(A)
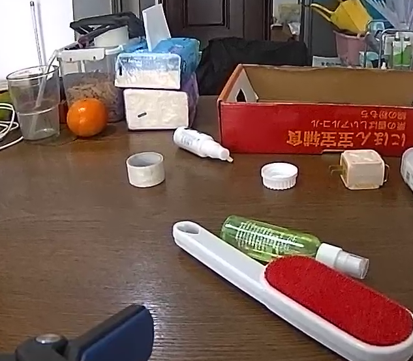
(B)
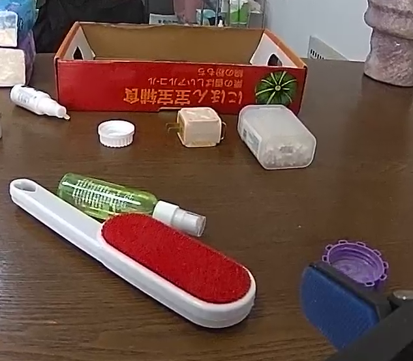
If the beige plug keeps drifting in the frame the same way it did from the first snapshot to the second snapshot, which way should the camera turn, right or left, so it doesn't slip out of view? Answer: left
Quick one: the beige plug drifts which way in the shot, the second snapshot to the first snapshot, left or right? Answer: right
